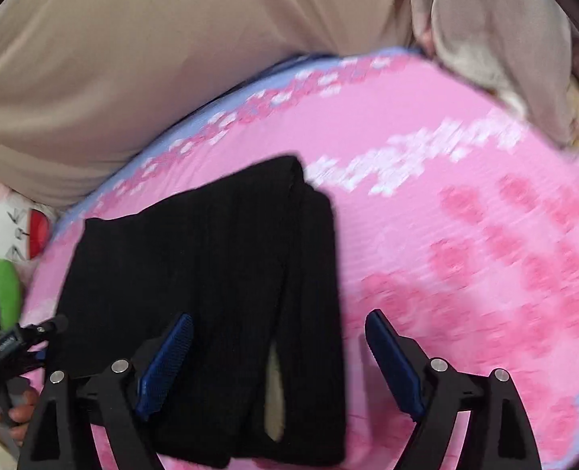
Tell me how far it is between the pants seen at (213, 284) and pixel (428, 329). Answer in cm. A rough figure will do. Approximately 14 centimetres.
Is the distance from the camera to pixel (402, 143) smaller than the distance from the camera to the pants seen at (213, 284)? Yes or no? No.
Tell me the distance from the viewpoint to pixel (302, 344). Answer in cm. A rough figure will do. Approximately 13 centimetres.
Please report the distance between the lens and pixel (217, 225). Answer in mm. Approximately 197 millimetres.
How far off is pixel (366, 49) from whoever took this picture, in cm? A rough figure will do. Approximately 38 centimetres.
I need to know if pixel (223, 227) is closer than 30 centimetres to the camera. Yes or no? Yes.
